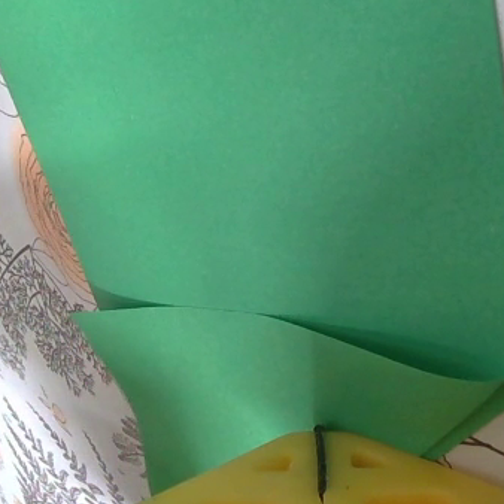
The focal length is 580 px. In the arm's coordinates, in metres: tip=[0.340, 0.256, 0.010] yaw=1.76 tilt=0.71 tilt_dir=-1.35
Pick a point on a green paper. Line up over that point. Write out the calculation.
Green paper: pixel (284, 378)
Going straight down, the gripper lands at: (327, 452)
Offset right in the image ≈ -0.008 m
Offset up in the image ≈ 0.013 m
Image right, in the arm's axes = (cos(yaw), sin(yaw)) = (cos(1.76), sin(1.76)) = (-0.188, 0.982)
Image up, in the arm's axes = (-sin(yaw), cos(yaw)) = (-0.982, -0.188)
Move = offset right × image right + offset up × image up = -0.008 × (-0.188, 0.982) + 0.013 × (-0.982, -0.188) = (-0.011, -0.010) m
New position = tip + move = (0.340, 0.256) + (-0.011, -0.010) = (0.329, 0.246) m
Distance to move = √((-0.011)² + (-0.010)²) = 0.015 m
Already lined up (within 0.02 m)? 0.015 < 0.02, so yes
